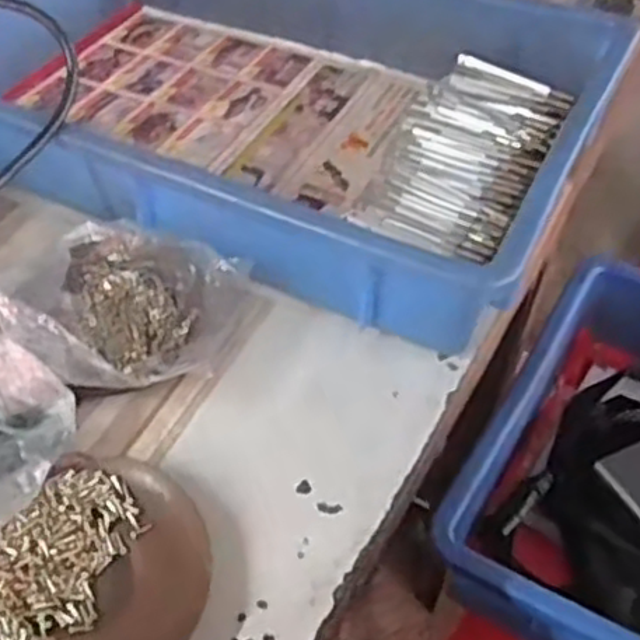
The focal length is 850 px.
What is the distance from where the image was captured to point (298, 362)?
474 millimetres

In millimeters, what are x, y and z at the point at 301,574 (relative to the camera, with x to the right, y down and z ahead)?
(-9, 115, 390)

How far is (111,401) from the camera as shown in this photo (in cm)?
45.0

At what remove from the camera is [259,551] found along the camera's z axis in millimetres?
398

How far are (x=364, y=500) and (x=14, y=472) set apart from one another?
0.545ft

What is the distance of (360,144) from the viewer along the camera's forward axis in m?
0.610

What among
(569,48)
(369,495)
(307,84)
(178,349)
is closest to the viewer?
(369,495)

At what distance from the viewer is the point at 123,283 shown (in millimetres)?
496

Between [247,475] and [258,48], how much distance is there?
410 millimetres

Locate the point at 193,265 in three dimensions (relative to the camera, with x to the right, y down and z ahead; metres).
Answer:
(-0.073, -0.031, 0.483)

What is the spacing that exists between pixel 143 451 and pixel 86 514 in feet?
0.162

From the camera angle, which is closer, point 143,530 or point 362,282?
point 143,530

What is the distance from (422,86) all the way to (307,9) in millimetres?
121

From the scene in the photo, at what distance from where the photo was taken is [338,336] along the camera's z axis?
1.582 feet

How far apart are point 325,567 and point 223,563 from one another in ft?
0.153

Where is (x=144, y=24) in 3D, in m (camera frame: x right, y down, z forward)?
(-0.153, -0.258, 0.721)

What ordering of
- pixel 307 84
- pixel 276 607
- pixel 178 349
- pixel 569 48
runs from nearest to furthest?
pixel 276 607 → pixel 178 349 → pixel 569 48 → pixel 307 84

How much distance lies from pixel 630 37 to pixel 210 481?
40.3 cm

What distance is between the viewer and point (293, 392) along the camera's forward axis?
18.15 inches

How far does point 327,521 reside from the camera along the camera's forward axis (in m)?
0.409

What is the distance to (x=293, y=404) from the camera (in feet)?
1.497

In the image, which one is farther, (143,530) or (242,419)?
(242,419)
